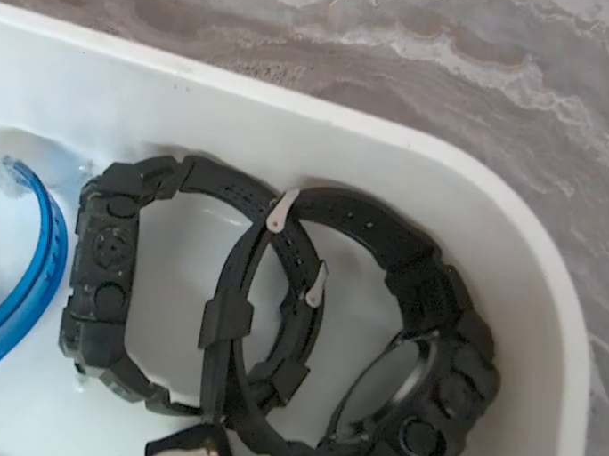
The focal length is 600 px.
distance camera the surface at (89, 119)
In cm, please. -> 19
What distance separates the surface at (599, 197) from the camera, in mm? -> 235
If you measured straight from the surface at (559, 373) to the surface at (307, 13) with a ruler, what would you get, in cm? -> 16
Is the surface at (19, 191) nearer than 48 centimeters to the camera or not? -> Yes.
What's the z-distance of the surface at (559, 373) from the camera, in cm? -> 15
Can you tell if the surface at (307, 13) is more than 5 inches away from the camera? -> Yes.
